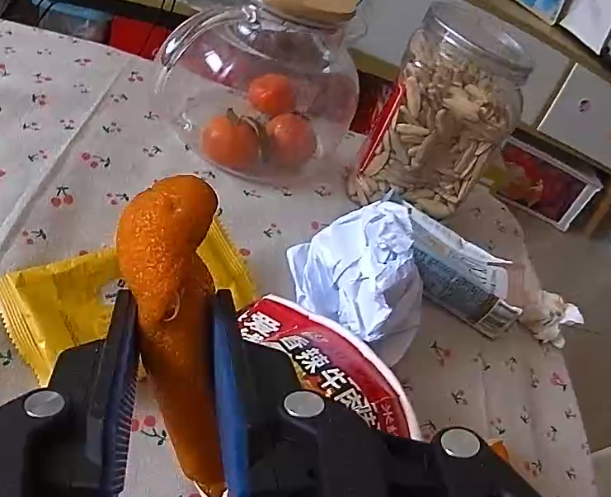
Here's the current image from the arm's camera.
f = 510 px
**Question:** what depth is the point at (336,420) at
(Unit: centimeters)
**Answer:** 7.9 centimeters

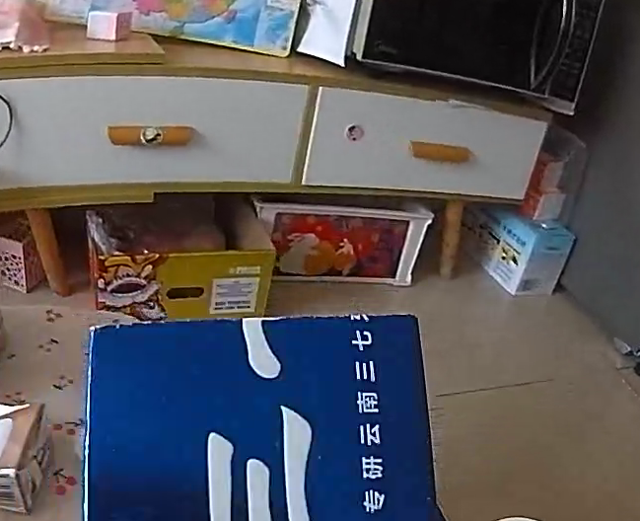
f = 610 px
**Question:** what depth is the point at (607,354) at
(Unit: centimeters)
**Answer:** 115.2 centimeters

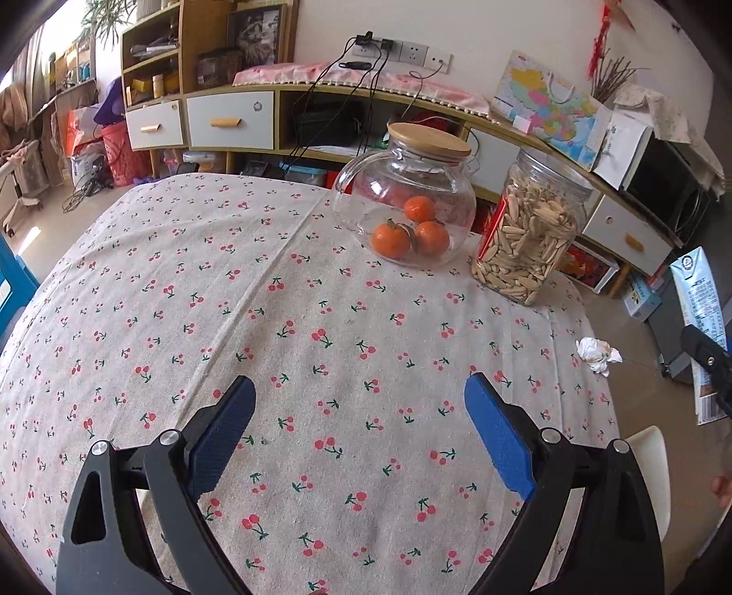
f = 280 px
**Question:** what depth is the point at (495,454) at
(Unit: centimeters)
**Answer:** 8.0 centimeters

